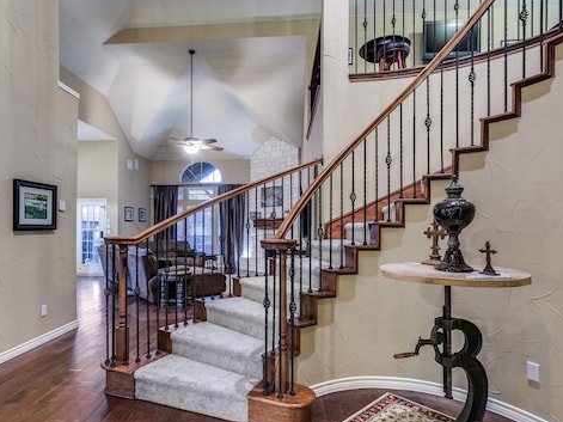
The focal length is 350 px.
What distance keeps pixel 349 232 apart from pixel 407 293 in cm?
80

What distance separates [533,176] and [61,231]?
4.41 meters

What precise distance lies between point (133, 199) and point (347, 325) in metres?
7.54

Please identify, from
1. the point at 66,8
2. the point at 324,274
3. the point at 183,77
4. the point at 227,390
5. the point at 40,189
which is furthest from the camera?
the point at 183,77

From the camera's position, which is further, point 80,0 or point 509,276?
point 80,0

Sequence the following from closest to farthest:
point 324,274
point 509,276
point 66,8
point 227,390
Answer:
point 509,276 < point 227,390 < point 324,274 < point 66,8

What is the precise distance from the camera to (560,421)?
82.0 inches

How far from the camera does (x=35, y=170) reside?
11.4 feet

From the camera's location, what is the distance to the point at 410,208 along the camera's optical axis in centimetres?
266

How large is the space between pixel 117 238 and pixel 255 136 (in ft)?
23.4

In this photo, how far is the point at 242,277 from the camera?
338 centimetres

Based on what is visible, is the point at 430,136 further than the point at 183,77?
No

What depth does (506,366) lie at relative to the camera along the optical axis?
7.71ft

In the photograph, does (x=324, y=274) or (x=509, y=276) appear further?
(x=324, y=274)

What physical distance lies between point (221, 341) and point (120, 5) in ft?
19.2

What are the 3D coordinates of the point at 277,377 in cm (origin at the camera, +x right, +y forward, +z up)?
(-3, 218, -105)

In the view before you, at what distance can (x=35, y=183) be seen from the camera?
3425 millimetres

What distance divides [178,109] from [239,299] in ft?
21.6

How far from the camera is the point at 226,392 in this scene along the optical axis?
86.7 inches

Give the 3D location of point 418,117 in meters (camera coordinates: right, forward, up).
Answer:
(1.41, 3.73, 0.95)

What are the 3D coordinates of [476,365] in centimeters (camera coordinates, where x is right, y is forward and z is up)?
(104, 190, -83)

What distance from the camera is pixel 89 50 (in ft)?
20.2

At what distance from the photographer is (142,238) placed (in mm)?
2466
